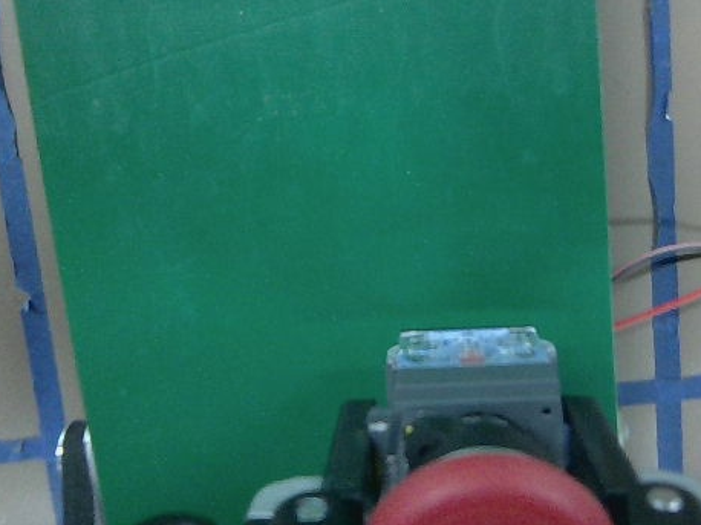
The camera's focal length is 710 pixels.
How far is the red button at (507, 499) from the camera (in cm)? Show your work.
Physical size ≈ 3.5 cm
Edges: (381, 499), (596, 499)
Size in the image = 596 - 381 = 215 px
Depth = focal length * physical size / size in the image = 710 * 3.5 / 215 = 11.6 cm
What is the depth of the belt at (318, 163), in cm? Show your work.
Physical size ≈ 14.8 cm
Edges: (43, 178), (602, 149)
Size in the image = sqrt((602 - 43)^2 + (178 - 149)^2) = 560 px
Depth = focal length * physical size / size in the image = 710 * 14.8 / 560 = 18.8 cm
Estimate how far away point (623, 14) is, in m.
0.254
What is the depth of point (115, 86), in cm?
18.5
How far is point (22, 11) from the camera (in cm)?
18.0
